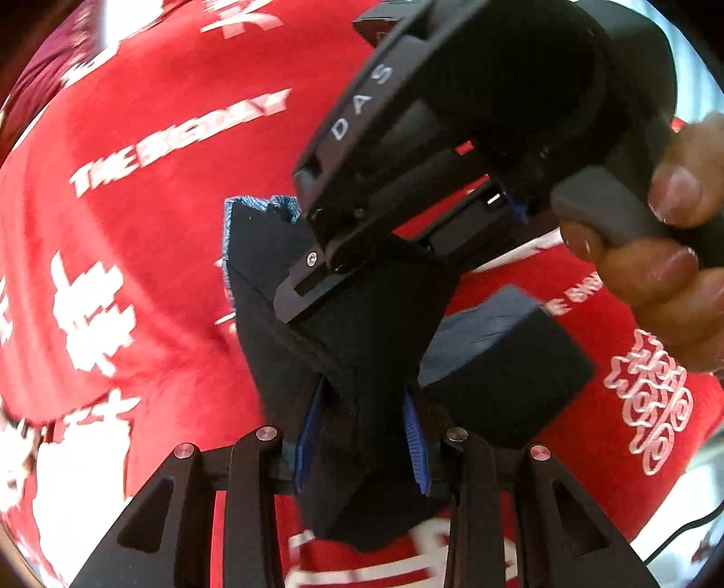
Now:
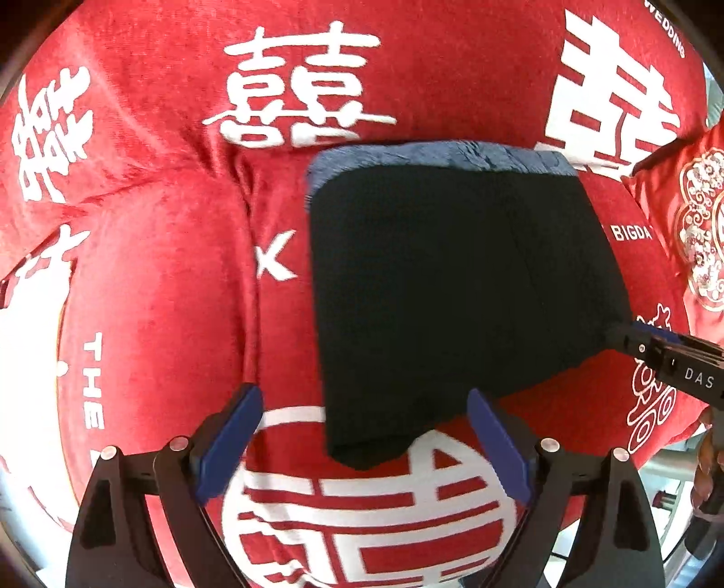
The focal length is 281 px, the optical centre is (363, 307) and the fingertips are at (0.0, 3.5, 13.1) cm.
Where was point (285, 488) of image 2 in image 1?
[330, 581]
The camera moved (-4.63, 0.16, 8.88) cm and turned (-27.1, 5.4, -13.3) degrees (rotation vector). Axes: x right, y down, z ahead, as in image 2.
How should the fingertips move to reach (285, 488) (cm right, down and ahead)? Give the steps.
Match in image 1: (330, 581)
Lens distortion: too large to triangulate
Estimated depth ≈ 18.8 cm
Right of the camera ≈ -6.3 cm
Down from the camera ≈ 14.8 cm
From the fingertips = (right, down, depth) - fingertips = (-6.3, 14.8, 18.8) - (0.0, 3.5, 13.1) = (-6.3, 11.3, 5.7) cm
Would closing now pinch that exact spot? no
